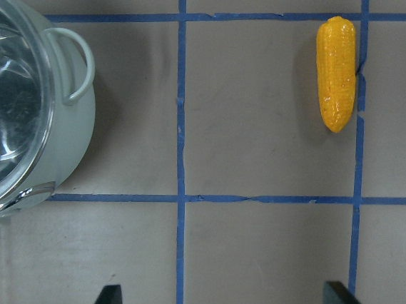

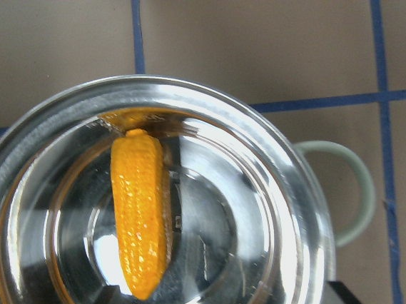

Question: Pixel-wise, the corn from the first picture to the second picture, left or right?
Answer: Left

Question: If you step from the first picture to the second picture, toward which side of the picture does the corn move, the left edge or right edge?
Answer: Left edge

